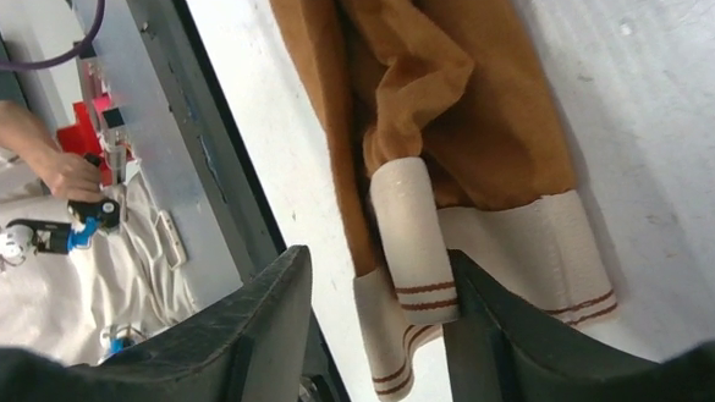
Left of the end effector or right of it, where's the fabric near (411, 49)?
=> right
